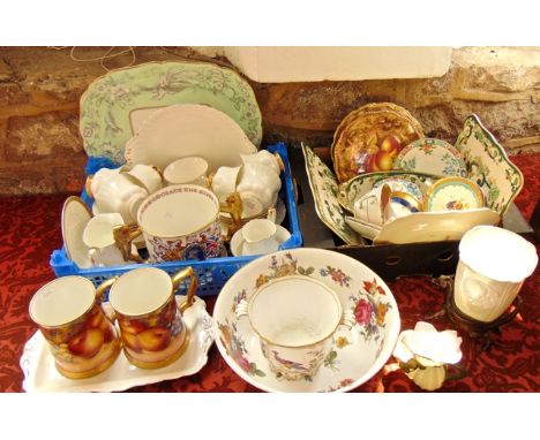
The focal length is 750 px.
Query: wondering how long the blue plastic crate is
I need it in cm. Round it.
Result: 40 cm
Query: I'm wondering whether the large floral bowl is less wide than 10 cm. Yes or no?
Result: no
